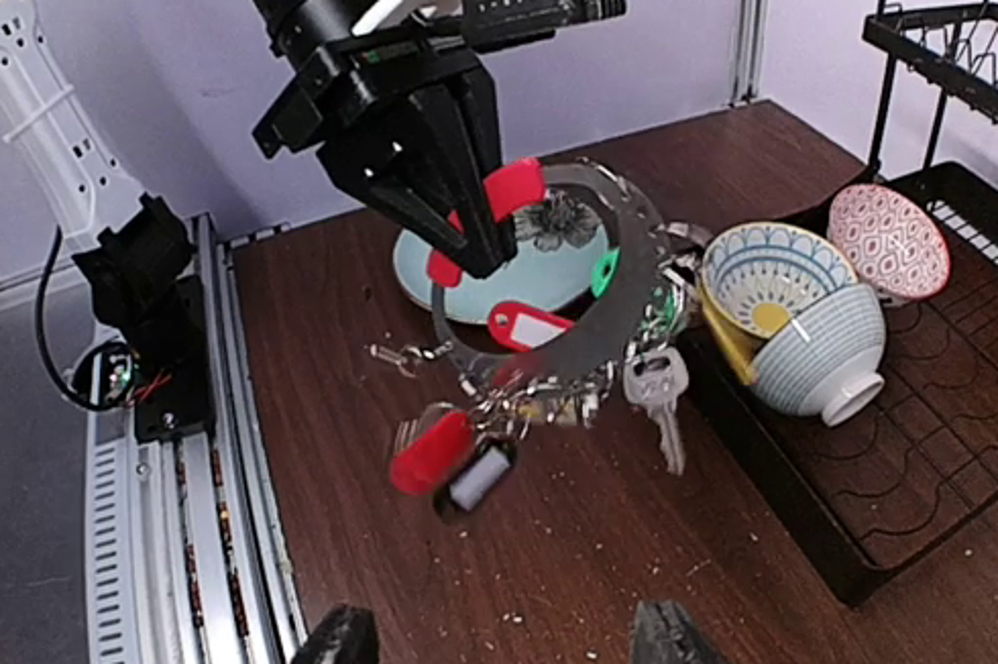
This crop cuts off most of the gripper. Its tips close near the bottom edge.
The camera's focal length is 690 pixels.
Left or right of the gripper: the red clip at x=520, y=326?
right
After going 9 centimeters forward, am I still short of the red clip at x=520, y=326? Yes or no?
yes
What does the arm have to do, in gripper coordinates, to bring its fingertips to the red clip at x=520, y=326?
right 1.1 centimeters, down 5.6 centimeters, forward 20.0 centimeters
